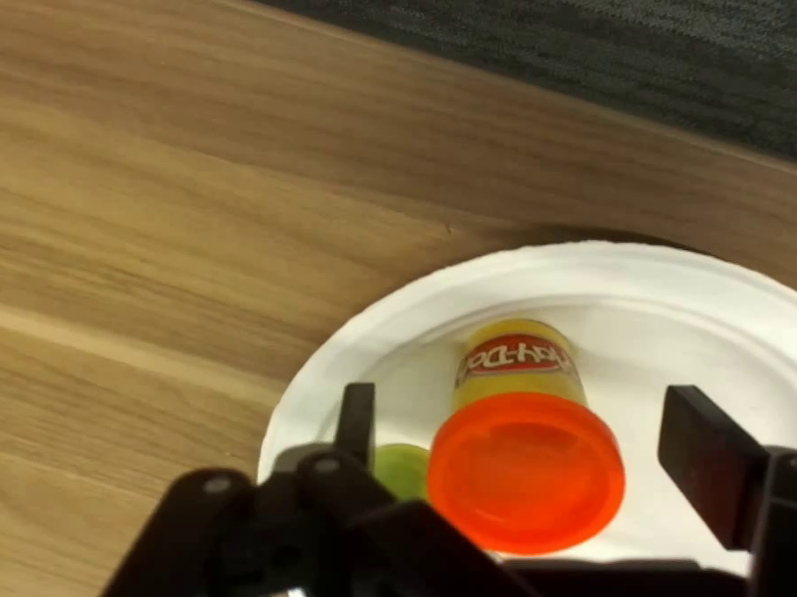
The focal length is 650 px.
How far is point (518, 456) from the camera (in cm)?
16.4
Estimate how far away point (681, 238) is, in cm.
19.0
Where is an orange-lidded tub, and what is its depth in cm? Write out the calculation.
Location: (526, 467)
Opposite edges: (428, 483), (588, 408)
Size in pixels = √((588 - 428)² + (483 - 408)²) = 177 px
True size ≈ 4.4 cm
Distance from the camera = focal length × true size / size in pixels = 650 × 4.4 / 177 = 16.2 cm
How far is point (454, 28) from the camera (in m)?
1.17
